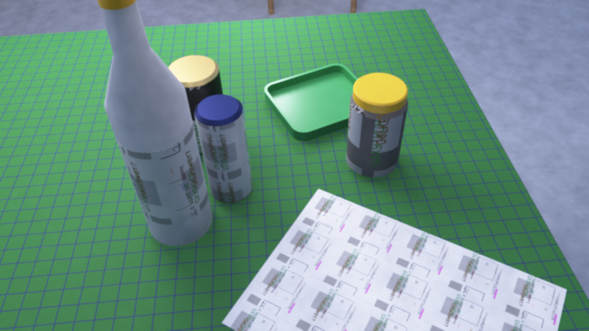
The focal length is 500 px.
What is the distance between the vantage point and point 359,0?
2408 millimetres

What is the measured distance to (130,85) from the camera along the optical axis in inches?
17.21

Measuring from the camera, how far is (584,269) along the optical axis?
52.72 inches

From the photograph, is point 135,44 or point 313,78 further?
point 313,78

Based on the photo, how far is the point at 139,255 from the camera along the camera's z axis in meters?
0.574

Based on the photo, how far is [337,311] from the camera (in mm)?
519

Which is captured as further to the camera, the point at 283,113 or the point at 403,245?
the point at 283,113

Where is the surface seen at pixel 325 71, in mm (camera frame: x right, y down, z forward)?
(50, -151, 804)

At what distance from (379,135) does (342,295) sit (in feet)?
0.621

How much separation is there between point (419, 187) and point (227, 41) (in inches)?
17.74

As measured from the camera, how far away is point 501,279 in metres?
0.542

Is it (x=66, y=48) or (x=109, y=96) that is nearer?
(x=109, y=96)

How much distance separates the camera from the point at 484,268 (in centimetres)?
55.2

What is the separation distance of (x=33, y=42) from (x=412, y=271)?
2.536 ft

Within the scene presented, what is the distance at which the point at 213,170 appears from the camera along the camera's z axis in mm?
584

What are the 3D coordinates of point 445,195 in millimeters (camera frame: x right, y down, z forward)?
(188, 37, 628)

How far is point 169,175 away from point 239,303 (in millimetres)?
154
